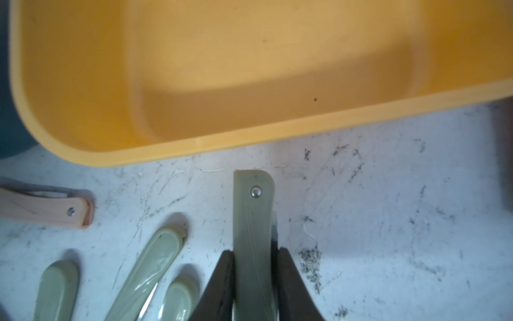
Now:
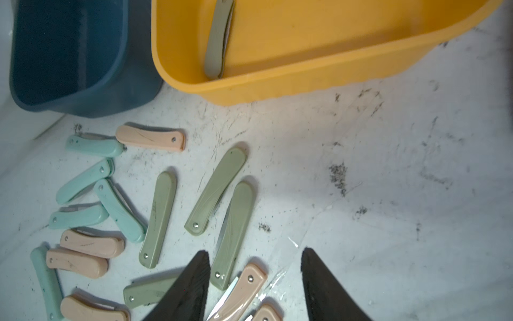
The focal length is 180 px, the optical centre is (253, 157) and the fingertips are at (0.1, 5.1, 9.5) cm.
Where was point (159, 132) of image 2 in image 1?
[48, 199]
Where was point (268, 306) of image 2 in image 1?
out of view
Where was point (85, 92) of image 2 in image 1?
out of view
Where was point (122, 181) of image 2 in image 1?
out of view
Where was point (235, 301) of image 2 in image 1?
out of view
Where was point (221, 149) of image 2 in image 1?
[148, 224]
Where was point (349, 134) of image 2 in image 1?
[323, 206]
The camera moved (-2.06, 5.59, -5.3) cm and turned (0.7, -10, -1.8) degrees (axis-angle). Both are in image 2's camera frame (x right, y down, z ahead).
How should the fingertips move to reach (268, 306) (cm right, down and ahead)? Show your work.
Same point in image 1: out of view, so can't triangulate
Depth by eye ≈ 16.4 cm
Right of the camera ≈ 1.4 cm
Down from the camera ≈ 12.6 cm
Offset = (right, down, depth) - fingertips = (1.4, 12.6, 16.4) - (0.1, 5.1, 9.5) = (1.3, 7.5, 6.9) cm
Between the fingers? no
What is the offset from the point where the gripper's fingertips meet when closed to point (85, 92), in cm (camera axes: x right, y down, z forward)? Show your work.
Same point in image 1: out of view, so can't triangulate
Depth by eye ≈ 17.5 cm
Right of the camera ≈ -16.4 cm
Down from the camera ≈ -5.9 cm
Offset = (right, down, depth) - fingertips = (-16.4, -5.9, 17.5) - (0.1, 5.1, 9.5) = (-16.5, -11.0, 8.0) cm
Between the fingers? no
